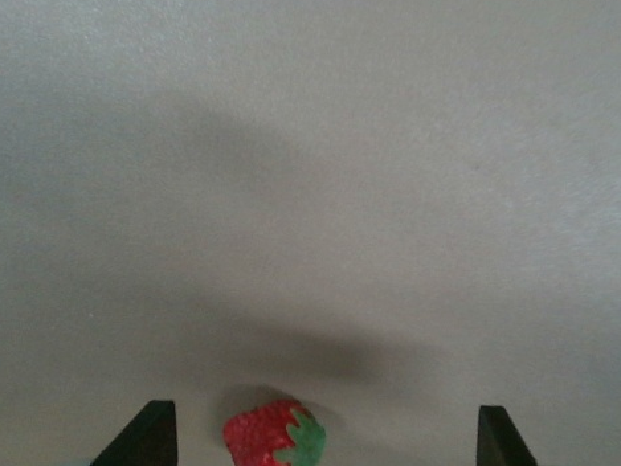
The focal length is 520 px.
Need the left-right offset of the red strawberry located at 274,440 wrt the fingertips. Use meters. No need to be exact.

0.02 meters to the left to line up with the red strawberry located at 274,440.

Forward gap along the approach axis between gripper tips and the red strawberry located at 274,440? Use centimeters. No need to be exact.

Still 1 centimeter.

